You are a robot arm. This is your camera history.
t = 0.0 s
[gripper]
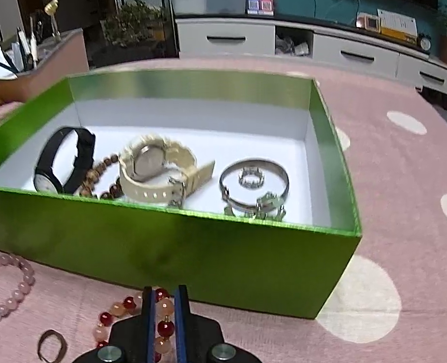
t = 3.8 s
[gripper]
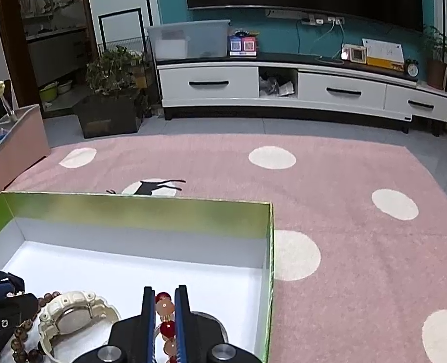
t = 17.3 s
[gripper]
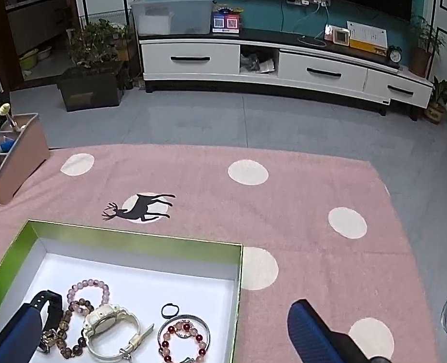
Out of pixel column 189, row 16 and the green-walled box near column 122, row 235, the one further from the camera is pixel column 189, row 16.
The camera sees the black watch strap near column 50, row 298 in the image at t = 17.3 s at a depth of 26.7 cm.
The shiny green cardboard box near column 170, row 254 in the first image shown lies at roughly 13.8 cm from the camera.
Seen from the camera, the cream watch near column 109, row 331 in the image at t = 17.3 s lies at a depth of 28.8 cm.
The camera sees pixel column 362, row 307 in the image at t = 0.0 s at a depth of 16.3 cm.
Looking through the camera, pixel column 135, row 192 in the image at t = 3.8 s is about 37.5 cm away.
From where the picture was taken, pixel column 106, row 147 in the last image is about 56.6 cm away.
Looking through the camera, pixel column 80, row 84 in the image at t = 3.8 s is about 327.3 cm away.
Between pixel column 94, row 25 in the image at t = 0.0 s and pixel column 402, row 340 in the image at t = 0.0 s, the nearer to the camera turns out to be pixel column 402, row 340 in the image at t = 0.0 s.
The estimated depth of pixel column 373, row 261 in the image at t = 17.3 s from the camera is 39.6 cm.
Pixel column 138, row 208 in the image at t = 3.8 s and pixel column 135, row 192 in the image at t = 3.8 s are 14.4 cm apart.
